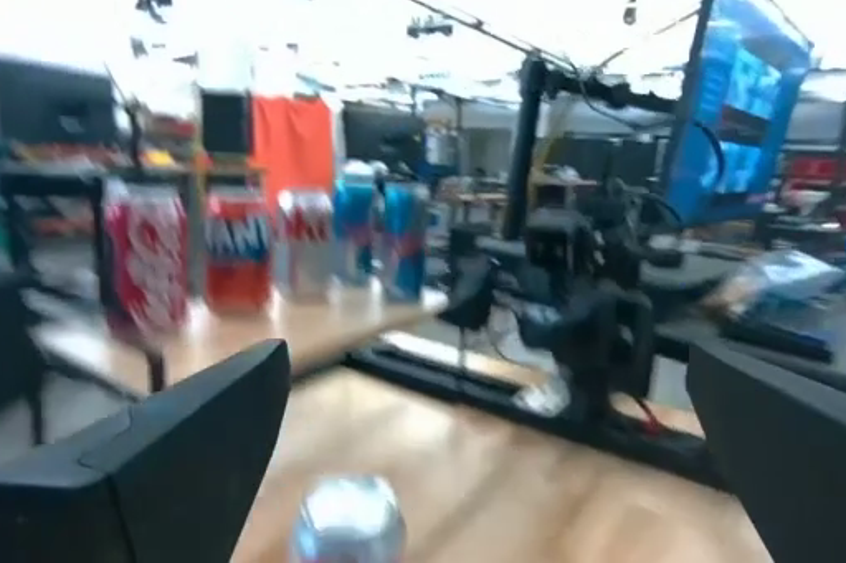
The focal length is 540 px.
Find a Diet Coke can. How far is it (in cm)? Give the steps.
Position in the image: (351, 522)
Endpoints: (298, 519), (402, 519)
Span in pixels = 402 − 298 = 104 px
Real span ≈ 5.7 cm
Depth = focal length × real span / span in pixels = 540 × 5.7 / 104 = 29.6 cm
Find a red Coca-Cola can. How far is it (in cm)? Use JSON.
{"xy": [146, 218], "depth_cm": 43.5}
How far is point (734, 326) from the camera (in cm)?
85.7
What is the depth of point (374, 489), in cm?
30.8
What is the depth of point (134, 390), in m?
0.355
